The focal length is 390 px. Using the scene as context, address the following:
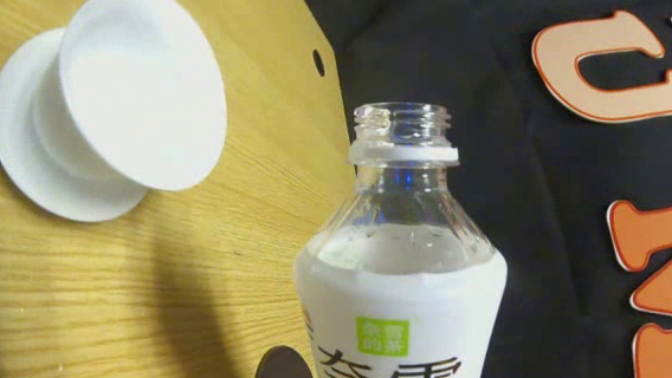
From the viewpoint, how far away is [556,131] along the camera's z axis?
0.537 m

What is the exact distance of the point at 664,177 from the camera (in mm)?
436

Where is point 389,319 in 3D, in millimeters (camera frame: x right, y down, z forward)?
(11, 30, 73)

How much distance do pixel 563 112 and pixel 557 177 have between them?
0.138m

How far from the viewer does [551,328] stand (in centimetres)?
44.2

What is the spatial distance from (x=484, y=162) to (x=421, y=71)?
0.243 m

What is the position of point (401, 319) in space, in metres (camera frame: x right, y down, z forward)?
(0.013, 0.030, 0.073)

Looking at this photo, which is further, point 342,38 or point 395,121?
point 342,38

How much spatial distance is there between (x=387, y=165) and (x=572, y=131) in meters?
0.578

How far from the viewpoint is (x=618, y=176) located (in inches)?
18.54

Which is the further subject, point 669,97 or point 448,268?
point 669,97

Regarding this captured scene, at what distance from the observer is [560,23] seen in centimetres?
60.3

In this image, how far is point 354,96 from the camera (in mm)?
718

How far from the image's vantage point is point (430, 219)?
0.287ft

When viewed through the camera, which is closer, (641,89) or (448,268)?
(448,268)

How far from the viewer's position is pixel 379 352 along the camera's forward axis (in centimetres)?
7.5

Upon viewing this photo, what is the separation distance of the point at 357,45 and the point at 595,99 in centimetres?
48.6

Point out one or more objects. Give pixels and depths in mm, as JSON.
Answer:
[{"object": "bottle", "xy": [400, 326], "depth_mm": 73}]
